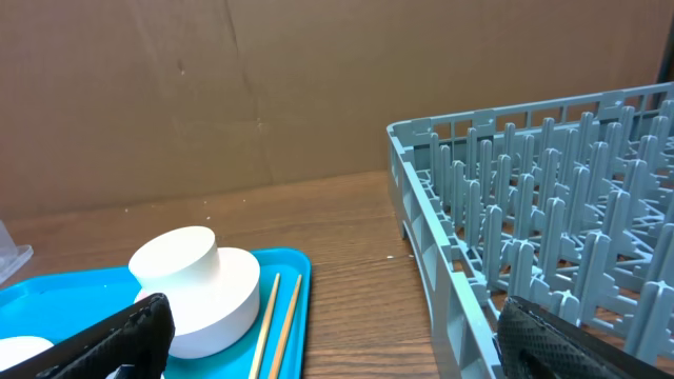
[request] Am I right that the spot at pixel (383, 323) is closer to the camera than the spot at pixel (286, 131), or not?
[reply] Yep.
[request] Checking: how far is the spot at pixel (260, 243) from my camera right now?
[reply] 47.2 cm.
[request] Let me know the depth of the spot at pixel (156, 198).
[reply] 66.3 cm.
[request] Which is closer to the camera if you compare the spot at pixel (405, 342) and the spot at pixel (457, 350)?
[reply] The spot at pixel (457, 350).
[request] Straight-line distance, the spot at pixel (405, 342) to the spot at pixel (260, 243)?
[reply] 24.8 cm.
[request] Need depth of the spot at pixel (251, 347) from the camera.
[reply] 31.0 cm.
